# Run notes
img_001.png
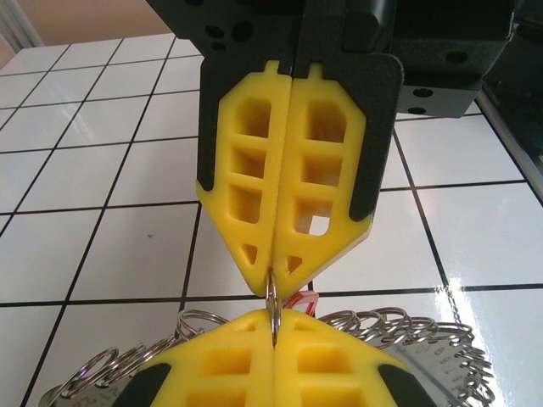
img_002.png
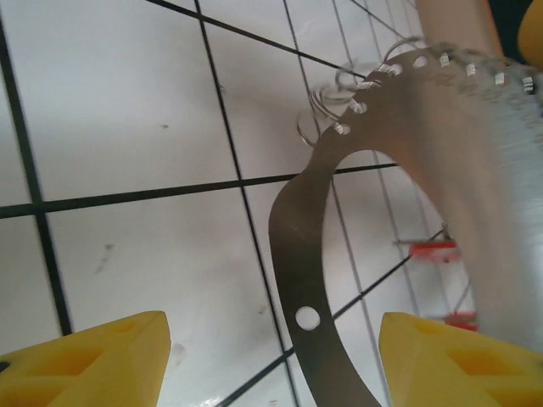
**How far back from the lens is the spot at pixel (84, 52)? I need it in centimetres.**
14 cm.

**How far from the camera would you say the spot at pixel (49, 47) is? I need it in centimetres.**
13 cm.

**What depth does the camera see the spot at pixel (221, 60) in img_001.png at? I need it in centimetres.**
9 cm.

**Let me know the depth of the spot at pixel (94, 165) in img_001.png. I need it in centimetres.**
38 cm.

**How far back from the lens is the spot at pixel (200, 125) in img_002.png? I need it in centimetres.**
18 cm.

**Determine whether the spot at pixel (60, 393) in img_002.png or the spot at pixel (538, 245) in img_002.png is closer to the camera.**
The spot at pixel (60, 393) in img_002.png.

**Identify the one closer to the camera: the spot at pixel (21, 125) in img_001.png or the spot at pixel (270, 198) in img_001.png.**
The spot at pixel (270, 198) in img_001.png.

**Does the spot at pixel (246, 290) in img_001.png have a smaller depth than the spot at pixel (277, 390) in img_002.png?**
No.

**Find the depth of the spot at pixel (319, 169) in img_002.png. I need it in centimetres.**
13 cm.

